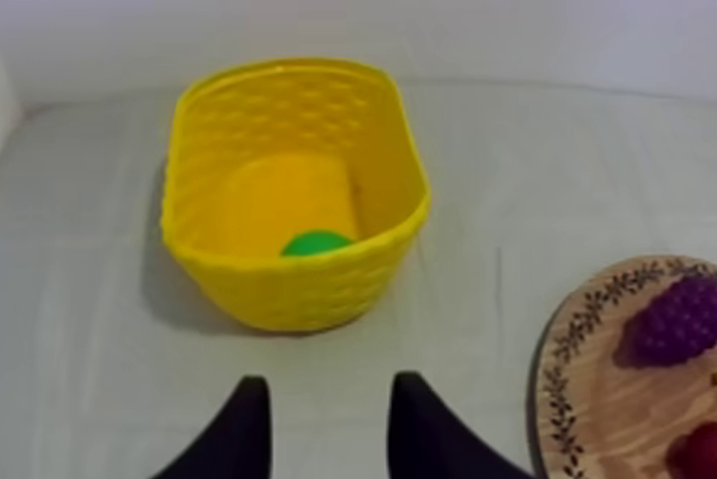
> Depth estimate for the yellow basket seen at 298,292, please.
Around 41.3 cm
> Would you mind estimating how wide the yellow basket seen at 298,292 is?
Around 19.8 cm
